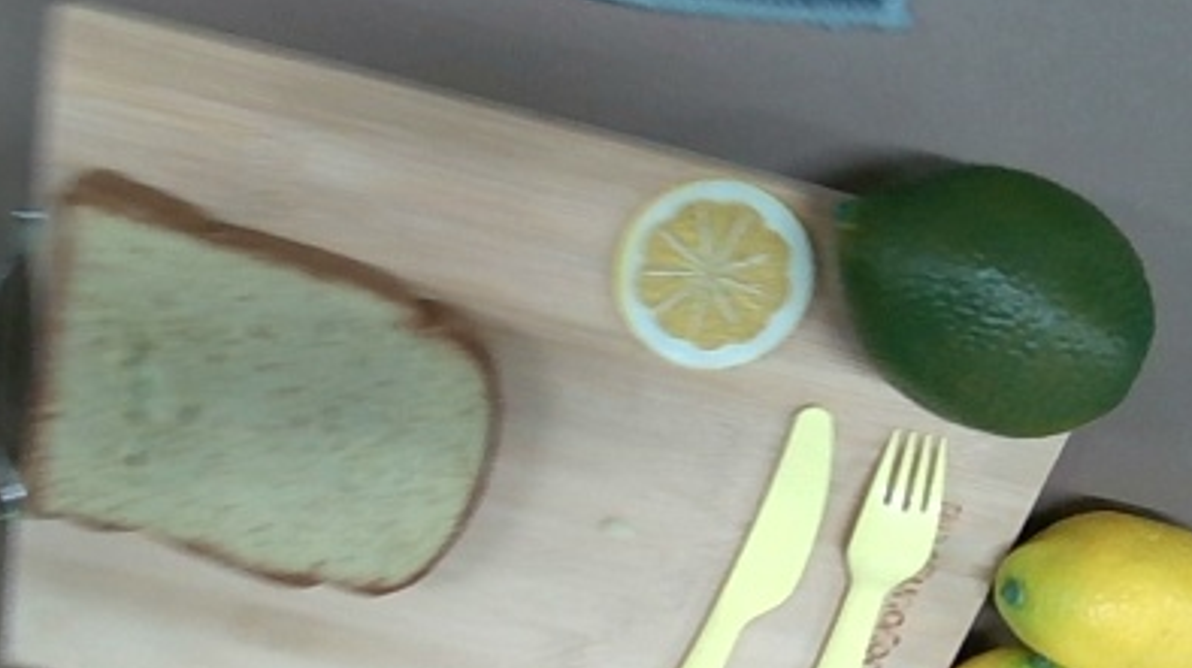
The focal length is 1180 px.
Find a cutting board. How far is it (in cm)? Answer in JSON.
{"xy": [515, 666], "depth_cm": 41.9}
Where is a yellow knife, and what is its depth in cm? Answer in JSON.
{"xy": [772, 560], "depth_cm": 39.0}
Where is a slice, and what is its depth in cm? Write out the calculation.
Position in the image: (255, 400)
Edge pixels: (42, 335), (488, 457)
Size in pixels = √((488 − 42)² + (457 − 335)²) = 462 px
Actual size ≈ 14.3 cm
Distance from the camera = focal length × actual size ÷ size in pixels = 1180 × 14.3 ÷ 462 = 36.5 cm
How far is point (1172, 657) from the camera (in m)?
0.35
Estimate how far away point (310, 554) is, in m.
0.39
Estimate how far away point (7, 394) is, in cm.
39.9
